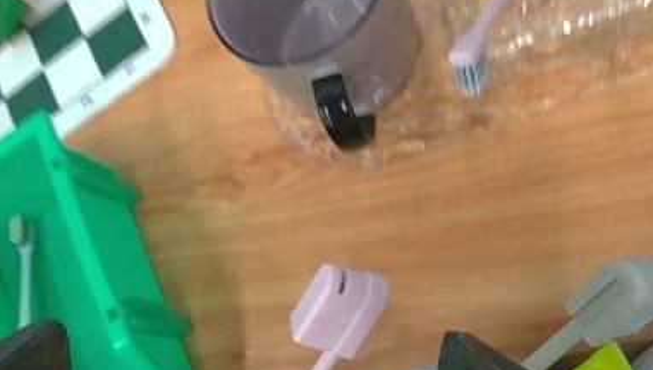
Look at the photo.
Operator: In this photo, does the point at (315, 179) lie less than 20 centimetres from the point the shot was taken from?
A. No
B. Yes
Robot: A.
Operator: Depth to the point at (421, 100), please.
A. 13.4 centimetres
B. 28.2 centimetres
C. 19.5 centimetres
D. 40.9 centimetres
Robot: D.
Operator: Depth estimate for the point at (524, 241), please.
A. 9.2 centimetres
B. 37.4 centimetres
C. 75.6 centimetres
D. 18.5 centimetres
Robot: B.
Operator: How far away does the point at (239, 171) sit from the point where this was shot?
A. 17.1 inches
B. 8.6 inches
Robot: A.
